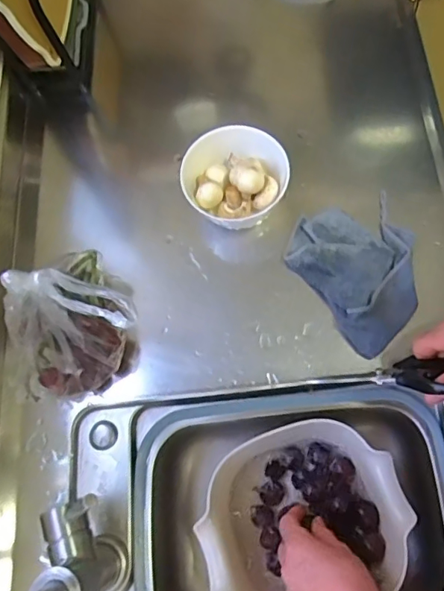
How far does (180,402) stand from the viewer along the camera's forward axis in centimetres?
59.7

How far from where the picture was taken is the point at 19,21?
59.6cm

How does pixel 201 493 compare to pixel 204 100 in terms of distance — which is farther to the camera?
pixel 204 100

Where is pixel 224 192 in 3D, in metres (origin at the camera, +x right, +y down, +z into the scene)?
(0.005, -0.125, 0.606)

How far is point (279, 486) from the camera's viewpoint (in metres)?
0.614

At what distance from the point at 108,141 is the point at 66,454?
0.511 metres

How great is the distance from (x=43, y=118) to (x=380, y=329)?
584 millimetres

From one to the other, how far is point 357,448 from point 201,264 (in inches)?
11.20

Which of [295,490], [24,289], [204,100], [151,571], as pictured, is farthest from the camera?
[204,100]

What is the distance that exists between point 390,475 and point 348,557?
10.1 cm

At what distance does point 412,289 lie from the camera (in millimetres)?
579

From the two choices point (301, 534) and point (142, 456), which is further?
point (142, 456)

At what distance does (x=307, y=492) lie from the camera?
1.964ft

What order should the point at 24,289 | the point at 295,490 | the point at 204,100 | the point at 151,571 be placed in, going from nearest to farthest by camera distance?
the point at 24,289
the point at 151,571
the point at 295,490
the point at 204,100

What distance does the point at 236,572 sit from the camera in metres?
0.551

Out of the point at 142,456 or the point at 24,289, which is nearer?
the point at 24,289

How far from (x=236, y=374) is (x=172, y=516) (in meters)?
0.197

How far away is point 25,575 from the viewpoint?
58.9cm

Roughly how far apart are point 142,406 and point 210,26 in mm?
739

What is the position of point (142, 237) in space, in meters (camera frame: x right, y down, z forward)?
(-0.165, -0.125, 1.091)

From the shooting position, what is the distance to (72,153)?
0.861m

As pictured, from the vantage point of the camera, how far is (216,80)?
41.31 inches

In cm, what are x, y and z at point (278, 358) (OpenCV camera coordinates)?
(6.8, 7.3, 59.1)
